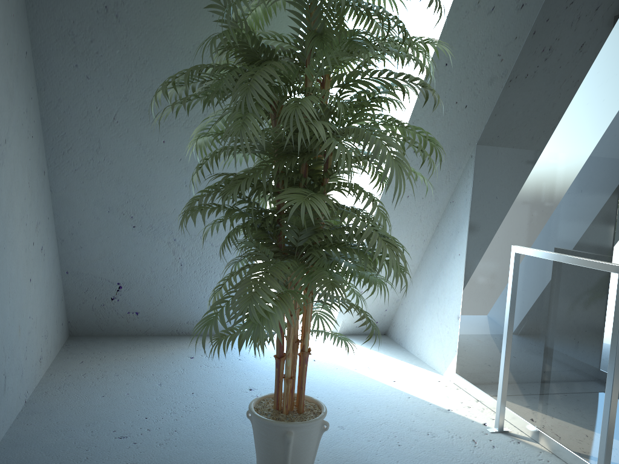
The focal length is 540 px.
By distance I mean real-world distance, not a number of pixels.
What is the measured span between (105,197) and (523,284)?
215 centimetres

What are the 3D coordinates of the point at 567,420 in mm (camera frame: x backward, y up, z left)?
(-2215, -781, -1068)

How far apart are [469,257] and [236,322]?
1.88 meters

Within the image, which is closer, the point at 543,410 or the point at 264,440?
the point at 264,440

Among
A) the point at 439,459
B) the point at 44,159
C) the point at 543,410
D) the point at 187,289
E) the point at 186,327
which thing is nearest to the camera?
the point at 439,459

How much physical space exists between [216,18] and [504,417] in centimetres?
219

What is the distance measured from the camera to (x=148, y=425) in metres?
2.30

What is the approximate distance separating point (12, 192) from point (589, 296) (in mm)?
2305

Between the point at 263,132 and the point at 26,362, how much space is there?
5.60ft

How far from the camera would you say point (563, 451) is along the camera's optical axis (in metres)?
2.23

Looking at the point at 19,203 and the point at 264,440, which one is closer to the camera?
the point at 264,440

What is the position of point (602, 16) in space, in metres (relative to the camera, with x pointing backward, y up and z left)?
(-2.13, 0.86, -1.17)

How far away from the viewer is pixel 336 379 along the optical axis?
9.88 feet

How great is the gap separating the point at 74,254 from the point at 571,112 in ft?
8.67

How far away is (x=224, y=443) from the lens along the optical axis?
2178 mm

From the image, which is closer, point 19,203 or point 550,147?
point 19,203

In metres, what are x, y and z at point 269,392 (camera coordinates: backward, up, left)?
(-2.76, -0.83, 0.20)

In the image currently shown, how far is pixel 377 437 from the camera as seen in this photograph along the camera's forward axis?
7.64 ft

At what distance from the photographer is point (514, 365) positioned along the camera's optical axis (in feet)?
8.41

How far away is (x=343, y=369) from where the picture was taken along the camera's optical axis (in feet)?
10.5

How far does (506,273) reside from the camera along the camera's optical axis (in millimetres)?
2661

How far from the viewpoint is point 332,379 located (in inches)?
119

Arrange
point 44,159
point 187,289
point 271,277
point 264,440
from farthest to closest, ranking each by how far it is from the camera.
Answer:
point 187,289 → point 44,159 → point 264,440 → point 271,277
